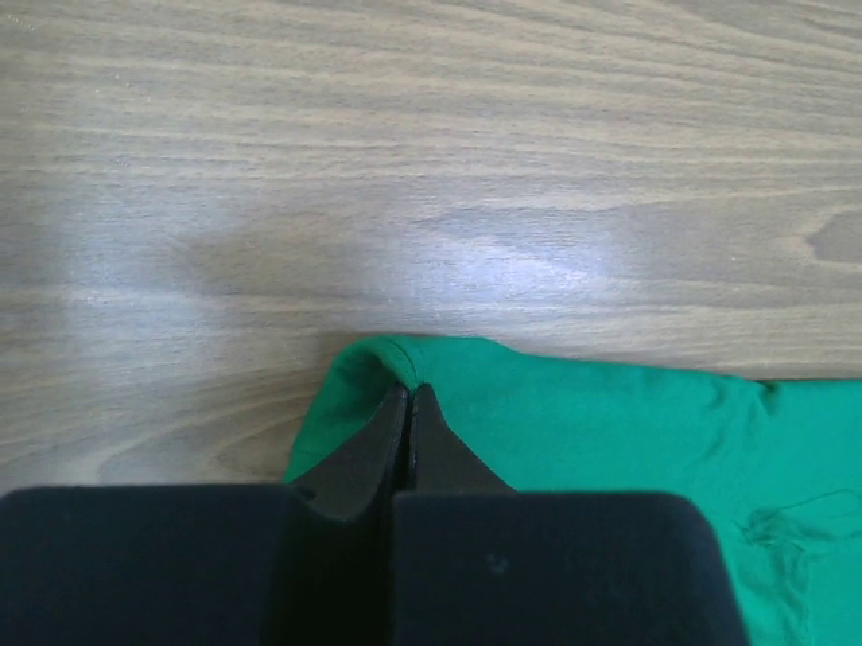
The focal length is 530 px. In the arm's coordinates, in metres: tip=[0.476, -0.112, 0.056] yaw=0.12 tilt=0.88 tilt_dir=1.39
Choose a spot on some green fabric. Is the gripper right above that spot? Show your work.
Green fabric: at (764, 454)
Going straight down, the gripper lands at: (394, 386)
Gap right in the image ≈ 0.179 m
Gap up in the image ≈ -0.044 m
Image right, in the arm's axes = (cos(yaw), sin(yaw)) = (cos(0.12), sin(0.12)) = (0.993, 0.120)
Image up, in the arm's axes = (-sin(yaw), cos(yaw)) = (-0.120, 0.993)
Move = gap right × image right + gap up × image up = 0.179 × (0.993, 0.120) + (-0.044) × (-0.120, 0.993) = (0.183, -0.022) m
Goal = tip + move = (0.476, -0.112) + (0.183, -0.022) = (0.659, -0.134) m
Distance to move = √(0.183² + (-0.022)²) = 0.184 m
Lined up (within 0.02 m)? 0.184 ≥ 0.02, so no
